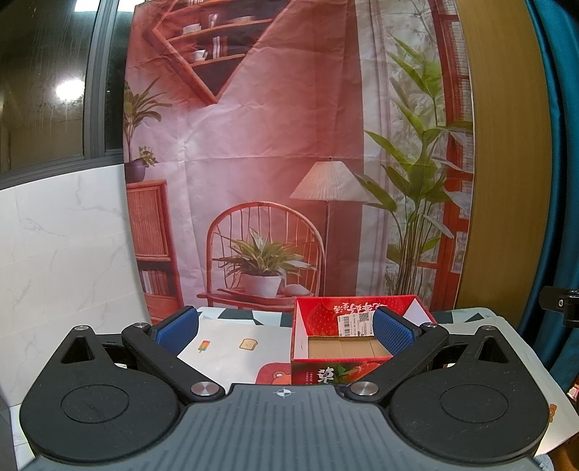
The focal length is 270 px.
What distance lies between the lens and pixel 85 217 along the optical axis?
0.926 meters

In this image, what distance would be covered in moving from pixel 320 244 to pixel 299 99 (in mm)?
463

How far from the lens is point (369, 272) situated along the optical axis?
877mm

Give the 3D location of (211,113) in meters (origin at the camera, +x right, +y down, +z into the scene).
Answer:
(-0.238, -0.422, 0.783)

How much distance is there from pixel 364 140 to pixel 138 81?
0.840 metres

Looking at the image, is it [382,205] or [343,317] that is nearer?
[343,317]

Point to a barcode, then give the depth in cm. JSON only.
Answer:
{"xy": [355, 323], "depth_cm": 64.1}

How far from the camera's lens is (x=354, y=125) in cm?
73.8

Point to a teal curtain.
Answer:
(557, 181)

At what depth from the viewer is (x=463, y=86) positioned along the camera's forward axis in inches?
24.81

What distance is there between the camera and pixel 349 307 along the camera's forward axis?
2.073 ft

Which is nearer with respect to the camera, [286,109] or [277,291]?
[286,109]

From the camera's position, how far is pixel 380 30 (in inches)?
24.59

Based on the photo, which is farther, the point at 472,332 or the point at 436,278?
the point at 436,278

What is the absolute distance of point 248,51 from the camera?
0.698m

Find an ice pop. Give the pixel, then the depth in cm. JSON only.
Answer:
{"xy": [205, 345], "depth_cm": 64.9}

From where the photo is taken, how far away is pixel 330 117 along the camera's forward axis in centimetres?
74.2

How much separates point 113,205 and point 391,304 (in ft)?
3.730

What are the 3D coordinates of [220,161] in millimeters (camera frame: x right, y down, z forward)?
(-209, -264, 828)

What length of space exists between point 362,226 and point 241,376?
1.854 feet
